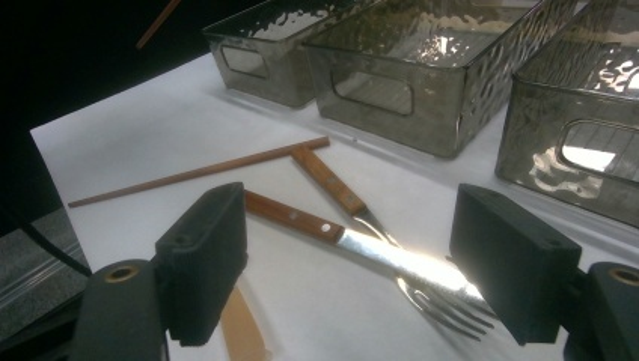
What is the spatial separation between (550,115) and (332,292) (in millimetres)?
159

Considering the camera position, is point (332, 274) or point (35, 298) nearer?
point (332, 274)

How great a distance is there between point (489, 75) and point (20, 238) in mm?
1808

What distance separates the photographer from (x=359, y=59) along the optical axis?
10.10 inches

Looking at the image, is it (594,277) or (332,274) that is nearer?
(594,277)

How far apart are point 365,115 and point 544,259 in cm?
23.8

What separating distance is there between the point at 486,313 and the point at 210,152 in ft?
0.900

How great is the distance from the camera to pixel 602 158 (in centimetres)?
19.1

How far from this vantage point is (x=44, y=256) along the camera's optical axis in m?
1.268

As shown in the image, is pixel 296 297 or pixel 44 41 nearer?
pixel 296 297

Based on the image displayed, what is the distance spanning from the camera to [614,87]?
0.287 m

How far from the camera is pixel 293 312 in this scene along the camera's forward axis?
0.189 m

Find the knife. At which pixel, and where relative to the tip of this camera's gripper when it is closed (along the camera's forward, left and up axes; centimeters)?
(302,220), offset (11.2, 2.0, -1.8)

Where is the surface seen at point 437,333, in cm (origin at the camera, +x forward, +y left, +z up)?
(16.6, -6.1, -7.8)

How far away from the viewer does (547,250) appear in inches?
2.57

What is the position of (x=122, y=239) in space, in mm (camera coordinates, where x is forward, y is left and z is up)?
(261, 157, -47)

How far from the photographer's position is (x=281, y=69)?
336 millimetres

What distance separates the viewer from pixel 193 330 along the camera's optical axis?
7.0 centimetres

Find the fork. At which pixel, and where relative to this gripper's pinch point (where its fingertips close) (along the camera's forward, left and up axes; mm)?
(332,184), offset (133, -1, 6)
